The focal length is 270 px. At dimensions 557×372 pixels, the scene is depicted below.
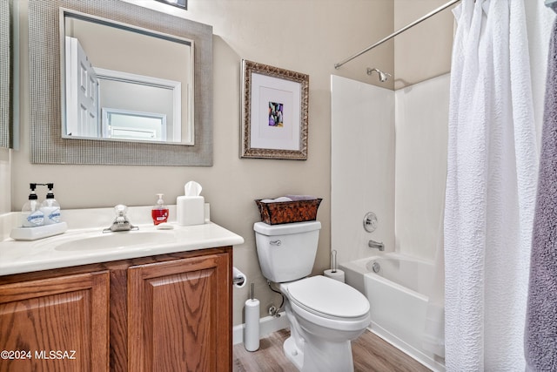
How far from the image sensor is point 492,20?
1101 mm

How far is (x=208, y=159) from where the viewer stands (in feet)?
5.15

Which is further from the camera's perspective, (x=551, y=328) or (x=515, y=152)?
(x=515, y=152)

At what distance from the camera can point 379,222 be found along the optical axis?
90.5 inches

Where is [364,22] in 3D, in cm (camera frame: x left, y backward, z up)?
(-71, -223, 136)

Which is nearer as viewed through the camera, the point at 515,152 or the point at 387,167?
the point at 515,152

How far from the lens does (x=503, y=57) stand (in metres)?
1.07

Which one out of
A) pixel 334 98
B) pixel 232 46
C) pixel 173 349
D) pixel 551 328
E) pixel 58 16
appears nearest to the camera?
pixel 551 328

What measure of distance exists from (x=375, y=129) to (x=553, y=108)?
178 cm

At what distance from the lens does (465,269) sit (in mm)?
1084

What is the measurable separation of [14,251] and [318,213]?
5.30 feet

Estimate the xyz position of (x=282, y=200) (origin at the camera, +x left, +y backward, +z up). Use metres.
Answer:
(-0.02, -1.69, -0.09)

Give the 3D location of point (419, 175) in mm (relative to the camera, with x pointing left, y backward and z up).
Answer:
(-1163, -2203, 86)

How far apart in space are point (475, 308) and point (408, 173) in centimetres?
142

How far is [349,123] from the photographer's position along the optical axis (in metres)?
2.12

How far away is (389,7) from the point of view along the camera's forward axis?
2.41 meters

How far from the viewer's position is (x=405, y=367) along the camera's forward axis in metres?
1.49

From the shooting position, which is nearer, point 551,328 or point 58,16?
point 551,328

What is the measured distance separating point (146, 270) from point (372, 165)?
74.2 inches

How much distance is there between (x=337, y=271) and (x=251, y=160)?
3.33ft

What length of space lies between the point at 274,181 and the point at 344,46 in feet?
4.06

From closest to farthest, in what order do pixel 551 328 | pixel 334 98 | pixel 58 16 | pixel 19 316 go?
pixel 551 328 → pixel 19 316 → pixel 58 16 → pixel 334 98

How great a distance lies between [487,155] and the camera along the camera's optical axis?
1.08 meters
